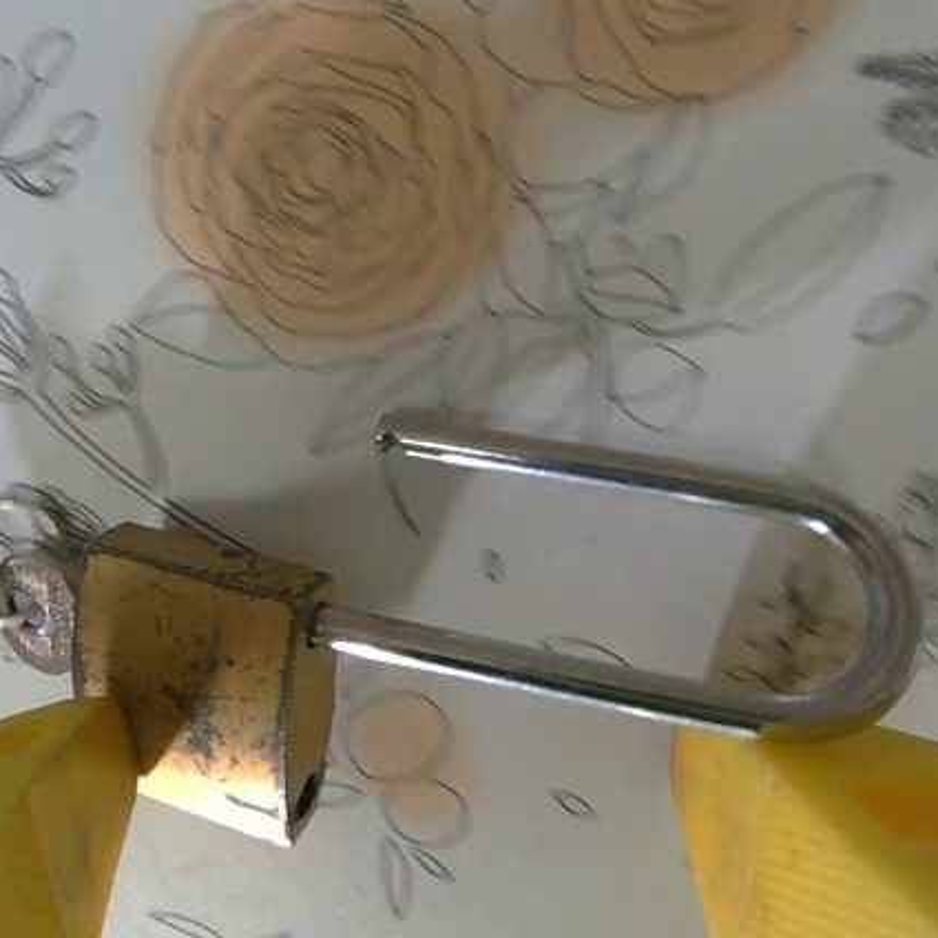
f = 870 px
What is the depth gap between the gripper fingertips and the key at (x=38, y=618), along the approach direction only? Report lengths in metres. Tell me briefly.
Looks like 0.016 m.

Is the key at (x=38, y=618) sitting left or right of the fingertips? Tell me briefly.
Left, as far as I can tell.

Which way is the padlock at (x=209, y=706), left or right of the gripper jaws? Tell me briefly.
Should be left.

